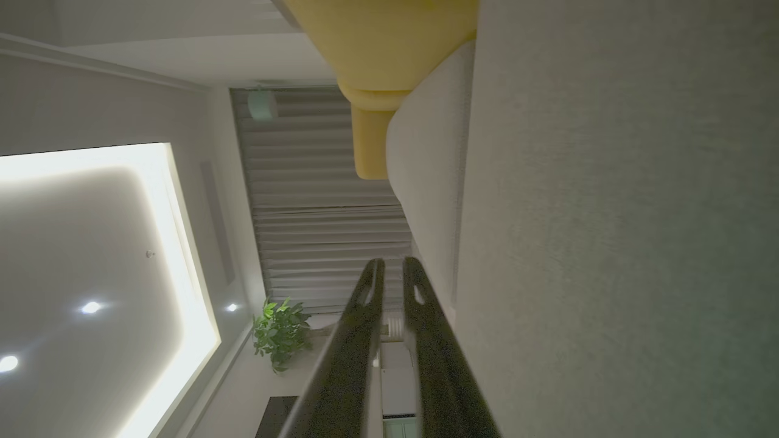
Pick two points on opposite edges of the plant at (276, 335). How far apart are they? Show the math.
Real size: about 59.3 cm
Endpoints: (254, 338), (307, 333)
Size in the image = sqrt((307 - 254)^2 + (338 - 333)^2) = 53 px
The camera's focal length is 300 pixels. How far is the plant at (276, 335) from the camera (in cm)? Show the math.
Distance from the camera = focal length * real size / size in the image = 300 * 59.3 / 53 = 335.7 cm
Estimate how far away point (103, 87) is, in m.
2.036
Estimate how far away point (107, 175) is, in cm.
224.6
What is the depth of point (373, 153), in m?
2.858
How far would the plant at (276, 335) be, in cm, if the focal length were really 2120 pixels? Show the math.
Distance from the camera = focal length * real size / size in the image = 2120 * 59.3 / 53 = 2372.0 cm
